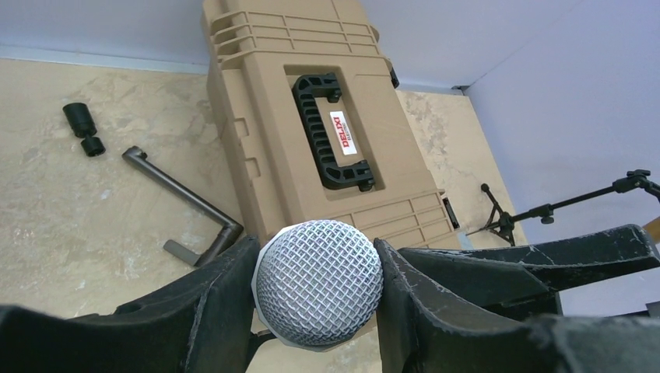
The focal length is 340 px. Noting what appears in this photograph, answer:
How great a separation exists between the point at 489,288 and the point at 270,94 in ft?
0.92

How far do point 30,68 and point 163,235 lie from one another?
0.29 meters

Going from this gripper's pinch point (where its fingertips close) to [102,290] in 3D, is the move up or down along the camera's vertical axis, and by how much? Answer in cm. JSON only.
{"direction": "down", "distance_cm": 10.0}

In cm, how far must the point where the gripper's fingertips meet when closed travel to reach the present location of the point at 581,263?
13.0

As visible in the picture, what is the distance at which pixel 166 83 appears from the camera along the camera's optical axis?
0.54 m

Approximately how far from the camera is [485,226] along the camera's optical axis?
2.495 feet

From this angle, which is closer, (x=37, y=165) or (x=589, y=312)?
(x=37, y=165)

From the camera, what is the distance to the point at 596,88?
27.22 inches

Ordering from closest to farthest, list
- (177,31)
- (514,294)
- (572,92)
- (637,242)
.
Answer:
(637,242) < (514,294) < (177,31) < (572,92)

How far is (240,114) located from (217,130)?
198 mm

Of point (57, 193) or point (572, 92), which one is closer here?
point (57, 193)

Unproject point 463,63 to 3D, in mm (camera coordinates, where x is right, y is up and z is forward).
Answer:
(314, 308, 812)

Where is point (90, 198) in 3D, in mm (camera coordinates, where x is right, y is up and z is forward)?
(-322, -12, 436)

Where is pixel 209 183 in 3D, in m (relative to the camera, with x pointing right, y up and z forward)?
(-0.193, 0.009, 0.514)

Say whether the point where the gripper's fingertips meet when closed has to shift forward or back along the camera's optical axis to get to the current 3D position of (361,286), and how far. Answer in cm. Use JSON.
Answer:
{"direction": "back", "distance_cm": 2.9}

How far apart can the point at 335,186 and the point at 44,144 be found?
1.286 feet

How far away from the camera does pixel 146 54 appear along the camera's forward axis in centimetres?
53.4

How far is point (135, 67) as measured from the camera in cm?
52.7

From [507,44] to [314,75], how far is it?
0.62 metres

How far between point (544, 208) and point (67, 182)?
0.78 metres

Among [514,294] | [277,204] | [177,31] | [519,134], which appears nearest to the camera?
[514,294]

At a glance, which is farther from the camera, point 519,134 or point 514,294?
point 519,134

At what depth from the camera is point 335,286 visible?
0.387ft

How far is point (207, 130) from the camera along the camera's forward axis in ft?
1.78

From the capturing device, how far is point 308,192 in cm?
33.7

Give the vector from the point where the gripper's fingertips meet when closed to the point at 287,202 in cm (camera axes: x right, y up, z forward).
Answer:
(-3.9, 1.1, 18.5)

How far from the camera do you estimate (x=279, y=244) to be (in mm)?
126
